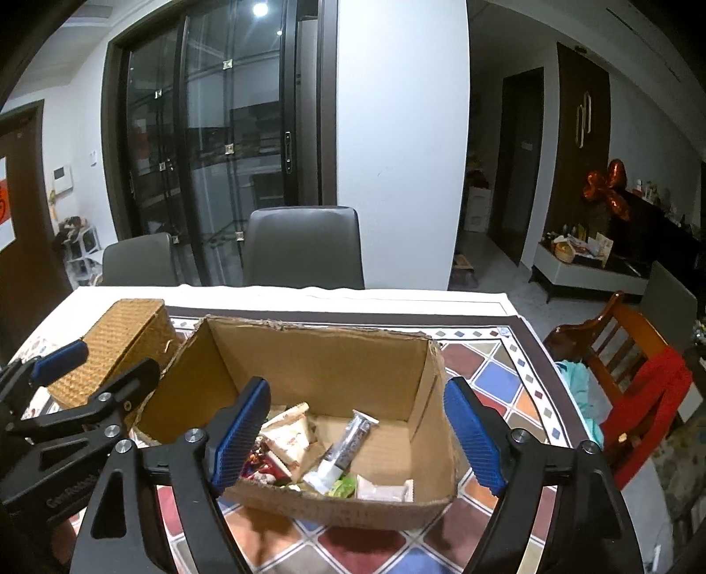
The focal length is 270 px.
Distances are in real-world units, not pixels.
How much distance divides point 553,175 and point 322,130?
1.933 meters

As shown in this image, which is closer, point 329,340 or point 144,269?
point 329,340

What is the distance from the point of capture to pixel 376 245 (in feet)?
4.386

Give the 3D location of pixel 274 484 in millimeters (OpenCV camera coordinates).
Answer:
(-87, 191, 234)

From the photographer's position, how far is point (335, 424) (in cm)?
31.5

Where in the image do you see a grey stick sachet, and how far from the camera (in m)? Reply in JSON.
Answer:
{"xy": [349, 442], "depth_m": 0.270}

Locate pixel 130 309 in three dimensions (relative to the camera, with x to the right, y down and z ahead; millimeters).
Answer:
(-410, 10, 368)

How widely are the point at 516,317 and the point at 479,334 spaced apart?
0.408ft

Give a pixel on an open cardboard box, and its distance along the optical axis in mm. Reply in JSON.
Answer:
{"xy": [322, 362], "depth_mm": 267}

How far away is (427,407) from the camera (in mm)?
237

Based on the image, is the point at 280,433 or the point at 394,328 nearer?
the point at 280,433

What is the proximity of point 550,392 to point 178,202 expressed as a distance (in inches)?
75.82

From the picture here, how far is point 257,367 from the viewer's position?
0.934ft

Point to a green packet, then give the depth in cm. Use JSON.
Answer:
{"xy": [342, 486], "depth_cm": 23.6}

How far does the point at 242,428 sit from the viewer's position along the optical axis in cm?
8.6

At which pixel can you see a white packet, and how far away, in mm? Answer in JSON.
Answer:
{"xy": [384, 490], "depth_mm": 227}

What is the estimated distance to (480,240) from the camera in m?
3.013

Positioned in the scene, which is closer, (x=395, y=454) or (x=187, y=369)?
(x=187, y=369)

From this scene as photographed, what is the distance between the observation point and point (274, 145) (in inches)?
45.87

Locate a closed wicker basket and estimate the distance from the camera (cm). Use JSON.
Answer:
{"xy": [124, 336], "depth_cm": 30.9}

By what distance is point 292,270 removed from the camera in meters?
0.845

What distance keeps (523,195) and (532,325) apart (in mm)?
1481
